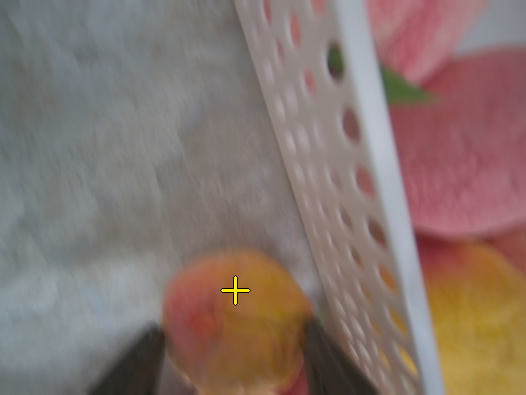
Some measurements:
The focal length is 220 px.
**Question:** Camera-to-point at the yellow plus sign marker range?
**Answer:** 8.9 cm.

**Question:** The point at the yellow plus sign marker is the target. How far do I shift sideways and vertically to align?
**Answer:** Left 0.0 cm, up 1.9 cm.

